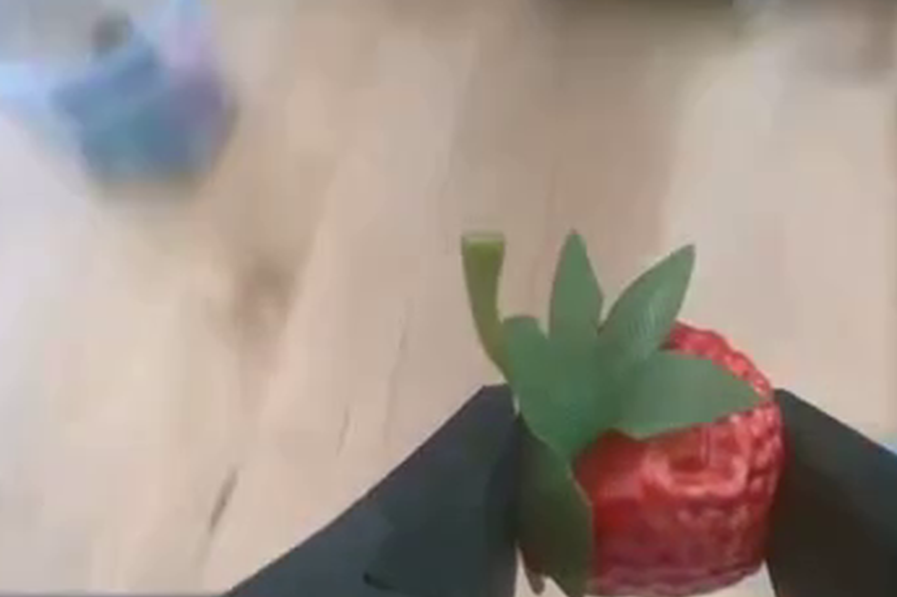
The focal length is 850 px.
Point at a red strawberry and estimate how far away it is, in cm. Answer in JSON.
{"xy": [653, 462], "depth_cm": 9.0}
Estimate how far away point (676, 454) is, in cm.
9.1
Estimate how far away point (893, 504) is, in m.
0.075
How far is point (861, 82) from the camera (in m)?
0.375
